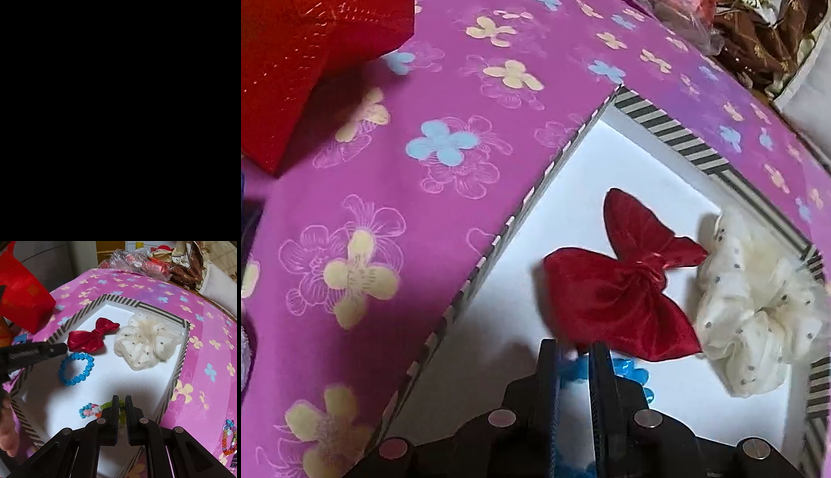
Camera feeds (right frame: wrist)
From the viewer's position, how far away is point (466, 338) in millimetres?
141

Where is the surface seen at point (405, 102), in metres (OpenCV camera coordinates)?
(-0.083, -0.087, 0.200)

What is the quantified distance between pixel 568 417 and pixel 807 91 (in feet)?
2.88

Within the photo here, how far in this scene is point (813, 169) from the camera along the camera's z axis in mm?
446

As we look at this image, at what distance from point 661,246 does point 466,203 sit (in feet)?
0.35

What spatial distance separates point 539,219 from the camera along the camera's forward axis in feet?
0.60

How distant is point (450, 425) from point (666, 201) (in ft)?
0.64

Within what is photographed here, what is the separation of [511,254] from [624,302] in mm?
58

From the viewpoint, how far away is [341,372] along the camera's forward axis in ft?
0.39

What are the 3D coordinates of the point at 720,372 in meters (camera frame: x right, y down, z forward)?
(0.107, 0.077, 0.176)

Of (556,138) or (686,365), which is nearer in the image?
(686,365)

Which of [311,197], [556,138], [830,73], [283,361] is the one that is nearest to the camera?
[283,361]

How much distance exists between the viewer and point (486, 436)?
71 millimetres

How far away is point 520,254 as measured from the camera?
0.558 ft

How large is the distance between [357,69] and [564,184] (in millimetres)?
158

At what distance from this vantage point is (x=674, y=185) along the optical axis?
24.4 cm

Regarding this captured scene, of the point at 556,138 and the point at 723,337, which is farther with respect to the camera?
the point at 556,138

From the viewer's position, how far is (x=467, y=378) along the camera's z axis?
0.13 m

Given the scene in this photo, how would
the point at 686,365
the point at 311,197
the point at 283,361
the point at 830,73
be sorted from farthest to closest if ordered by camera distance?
the point at 830,73
the point at 686,365
the point at 311,197
the point at 283,361

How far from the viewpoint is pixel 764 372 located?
0.16m

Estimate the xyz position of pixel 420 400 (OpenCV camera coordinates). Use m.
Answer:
(-0.047, 0.062, 0.122)

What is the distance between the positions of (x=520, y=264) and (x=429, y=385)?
70 millimetres

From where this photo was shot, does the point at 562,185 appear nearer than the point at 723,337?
No
